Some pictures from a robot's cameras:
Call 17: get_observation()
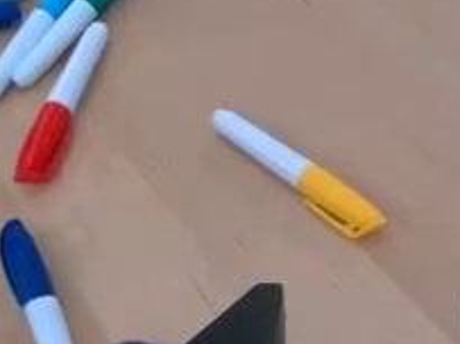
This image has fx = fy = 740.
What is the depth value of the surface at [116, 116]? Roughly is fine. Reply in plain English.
The camera is 33 cm from the surface at [116, 116].

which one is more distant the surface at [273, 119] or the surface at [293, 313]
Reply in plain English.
the surface at [273, 119]

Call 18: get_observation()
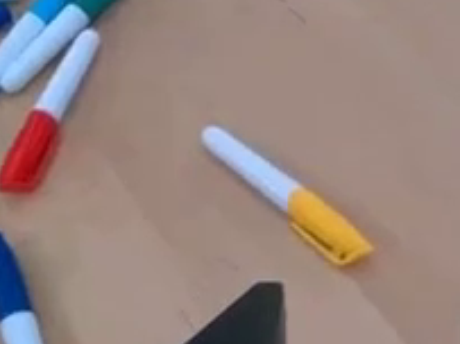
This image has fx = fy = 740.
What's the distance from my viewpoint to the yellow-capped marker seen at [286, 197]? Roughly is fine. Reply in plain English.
Depth: 29 cm.

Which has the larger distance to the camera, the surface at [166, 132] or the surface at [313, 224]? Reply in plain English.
The surface at [166, 132] is more distant.

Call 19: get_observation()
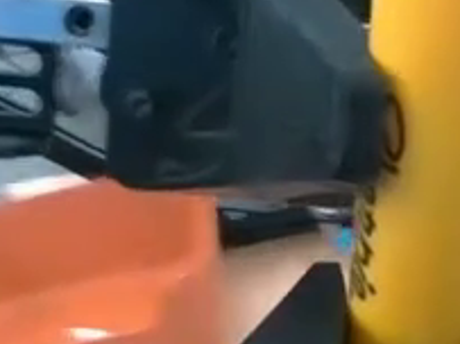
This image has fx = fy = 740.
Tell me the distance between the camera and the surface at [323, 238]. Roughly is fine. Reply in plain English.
Estimated at 55 cm.

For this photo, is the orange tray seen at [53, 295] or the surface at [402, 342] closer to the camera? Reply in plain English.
The surface at [402, 342], I think.

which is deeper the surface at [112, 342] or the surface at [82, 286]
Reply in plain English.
Farther: the surface at [82, 286]

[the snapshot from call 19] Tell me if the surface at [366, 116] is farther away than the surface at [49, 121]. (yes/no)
No

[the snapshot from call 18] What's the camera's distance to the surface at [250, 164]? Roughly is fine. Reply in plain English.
30 cm or so.

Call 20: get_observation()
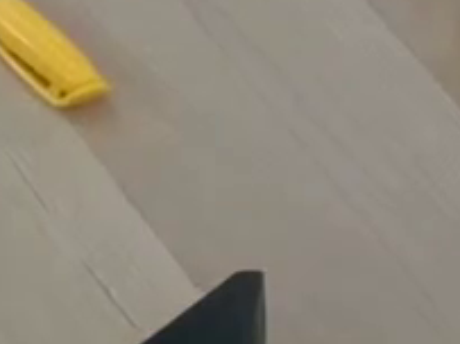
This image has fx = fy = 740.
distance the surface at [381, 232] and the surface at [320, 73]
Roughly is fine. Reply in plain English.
Looks like 5 cm.

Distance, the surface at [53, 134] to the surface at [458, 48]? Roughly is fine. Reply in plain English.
Best guess: 12 cm.

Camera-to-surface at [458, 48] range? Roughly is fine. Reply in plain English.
22 cm, roughly.

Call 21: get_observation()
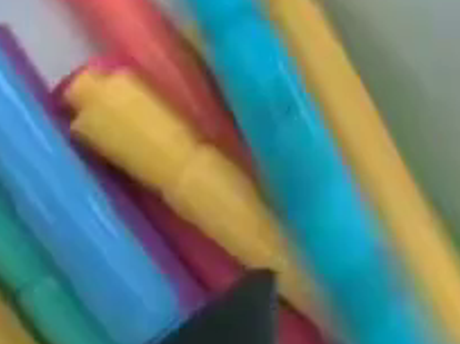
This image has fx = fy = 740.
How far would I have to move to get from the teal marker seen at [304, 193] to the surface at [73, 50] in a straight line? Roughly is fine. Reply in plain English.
Estimated: 7 cm.

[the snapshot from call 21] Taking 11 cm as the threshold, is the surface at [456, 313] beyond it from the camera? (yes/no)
Yes

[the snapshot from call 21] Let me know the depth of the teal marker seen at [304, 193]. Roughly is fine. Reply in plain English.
Depth: 16 cm.

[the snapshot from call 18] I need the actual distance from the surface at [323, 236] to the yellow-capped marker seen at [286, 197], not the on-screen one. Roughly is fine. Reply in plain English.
I'd say 2 cm.

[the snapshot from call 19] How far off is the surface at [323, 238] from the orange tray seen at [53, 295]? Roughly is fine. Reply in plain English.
That's roughly 20 cm.

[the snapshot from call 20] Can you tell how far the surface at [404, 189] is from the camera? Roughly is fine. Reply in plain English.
The surface at [404, 189] sits about 20 cm away.

